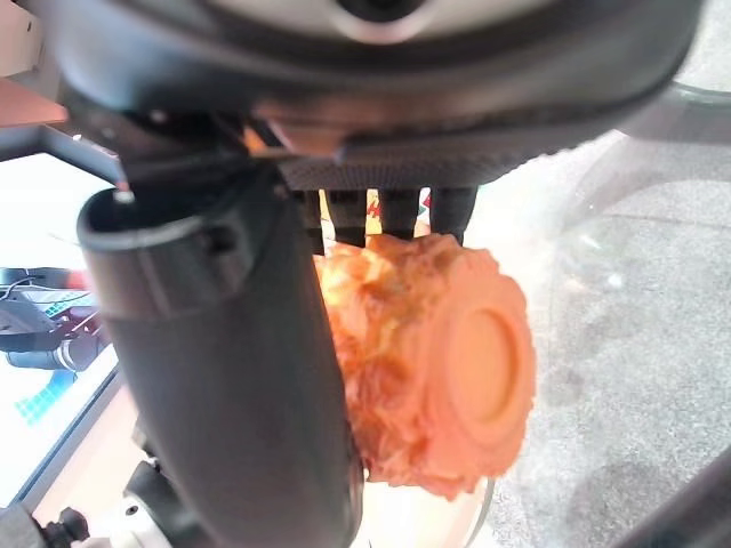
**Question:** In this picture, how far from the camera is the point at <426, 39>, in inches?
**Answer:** 1.6 in.

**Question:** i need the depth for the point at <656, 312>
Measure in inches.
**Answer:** 17.7 in.

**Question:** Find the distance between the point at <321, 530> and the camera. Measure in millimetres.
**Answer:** 76 mm.

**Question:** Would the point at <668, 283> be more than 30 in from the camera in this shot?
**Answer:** No.

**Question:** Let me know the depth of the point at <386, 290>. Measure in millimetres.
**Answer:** 94 mm.

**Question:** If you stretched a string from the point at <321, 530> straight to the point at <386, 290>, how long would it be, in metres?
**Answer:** 0.057 m.

